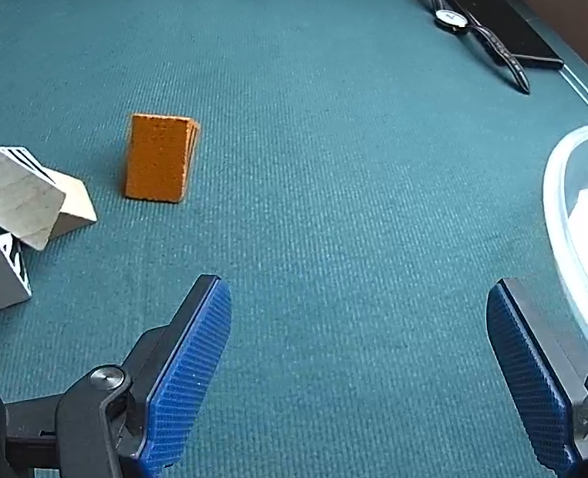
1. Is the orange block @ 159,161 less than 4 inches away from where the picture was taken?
No
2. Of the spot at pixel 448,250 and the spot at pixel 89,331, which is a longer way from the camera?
The spot at pixel 448,250
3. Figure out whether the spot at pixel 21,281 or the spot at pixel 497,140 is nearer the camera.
The spot at pixel 21,281
